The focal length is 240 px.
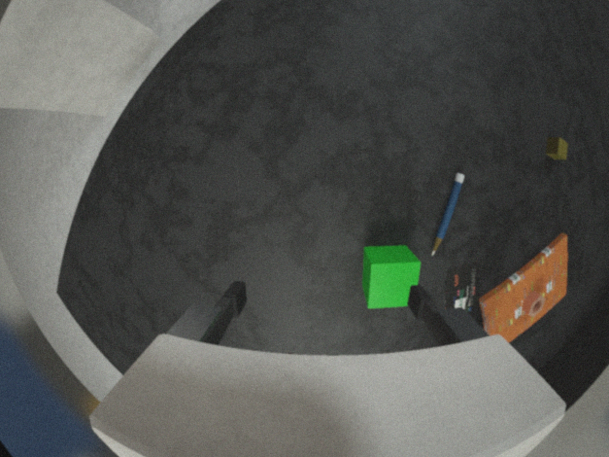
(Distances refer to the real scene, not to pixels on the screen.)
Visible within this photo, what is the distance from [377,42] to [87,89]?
130.3 centimetres

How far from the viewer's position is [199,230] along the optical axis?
0.301 m

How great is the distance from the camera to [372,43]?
219 mm

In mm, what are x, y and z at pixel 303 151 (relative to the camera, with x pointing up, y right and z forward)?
(88, -1, 263)

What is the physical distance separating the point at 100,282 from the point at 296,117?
0.486 metres

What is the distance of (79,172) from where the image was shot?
1.048 meters

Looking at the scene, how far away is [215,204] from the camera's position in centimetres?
29.0

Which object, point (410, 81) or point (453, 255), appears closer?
point (410, 81)

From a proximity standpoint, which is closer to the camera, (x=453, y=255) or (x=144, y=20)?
(x=453, y=255)

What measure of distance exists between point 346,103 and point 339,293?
234 mm

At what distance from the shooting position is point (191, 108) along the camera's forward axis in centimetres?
26.0

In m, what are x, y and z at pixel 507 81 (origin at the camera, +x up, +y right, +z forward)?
(0.204, 0.285, 0.203)

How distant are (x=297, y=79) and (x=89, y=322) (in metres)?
0.703

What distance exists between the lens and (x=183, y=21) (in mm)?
778

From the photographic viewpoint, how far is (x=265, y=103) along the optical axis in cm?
25.2

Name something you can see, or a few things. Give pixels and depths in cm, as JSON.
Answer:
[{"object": "cube", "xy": [557, 148], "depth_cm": 19.5}, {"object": "block", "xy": [389, 275], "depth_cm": 23.5}, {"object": "pen", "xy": [449, 210], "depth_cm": 25.3}, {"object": "book", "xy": [521, 285], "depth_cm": 26.6}]

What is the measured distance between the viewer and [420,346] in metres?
0.320
